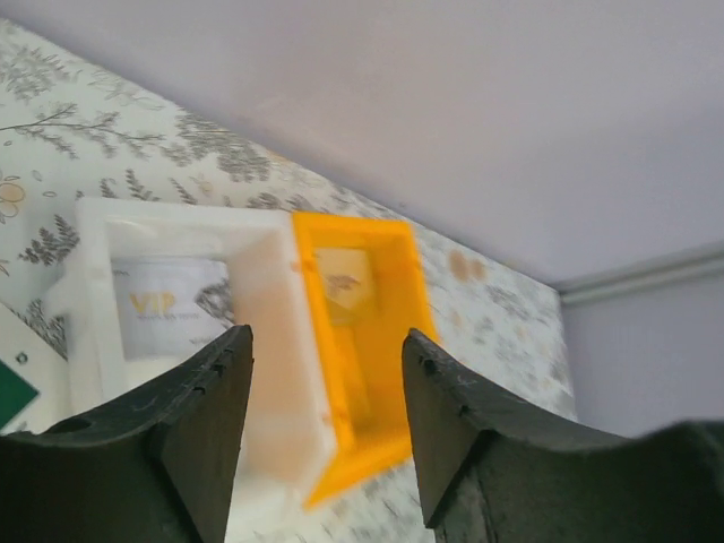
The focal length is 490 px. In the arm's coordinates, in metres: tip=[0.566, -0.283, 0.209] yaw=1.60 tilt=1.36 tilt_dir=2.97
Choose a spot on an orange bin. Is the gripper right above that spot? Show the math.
Orange bin: pixel (358, 251)
Going straight down, the gripper lands at: (110, 403)
Offset right in the picture ≈ 0.146 m
Offset up in the picture ≈ 0.123 m
Picture right, in the arm's axes = (cos(yaw), sin(yaw)) = (cos(1.60), sin(1.60)) = (-0.029, 1.000)
Picture up, in the arm's axes = (-sin(yaw), cos(yaw)) = (-1.000, -0.029)
Move = offset right · picture right + offset up · picture up = 0.146 · (-0.029, 1.000) + 0.123 · (-1.000, -0.029) = (-0.127, 0.142) m
Goal = tip + move = (0.566, -0.283) + (-0.127, 0.142) = (0.439, -0.141) m
Length of the move = √((-0.127)² + 0.142²) = 0.191 m
Lined up (within 0.02 m)? 0.191 ≥ 0.02, so no
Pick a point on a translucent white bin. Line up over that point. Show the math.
Translucent white bin: pixel (127, 229)
Going straight down, the gripper lands at: (110, 403)
Offset right in the picture ≈ -0.029 m, ignoring height (the point only appears right of the landing spot because of the viewpoint)
Offset up in the picture ≈ 0.071 m
Picture right, in the arm's axes = (cos(yaw), sin(yaw)) = (cos(1.60), sin(1.60)) = (-0.029, 1.000)
Picture up, in the arm's axes = (-sin(yaw), cos(yaw)) = (-1.000, -0.029)
Move = offset right · picture right + offset up · picture up = -0.029 · (-0.029, 1.000) + 0.071 · (-1.000, -0.029) = (-0.070, -0.031) m
Goal = tip + move = (0.566, -0.283) + (-0.070, -0.031) = (0.496, -0.314) m
Length of the move = √((-0.070)² + (-0.031)²) = 0.077 m
Lined up before the move (within 0.02 m)? 0.077 ≥ 0.02, so no
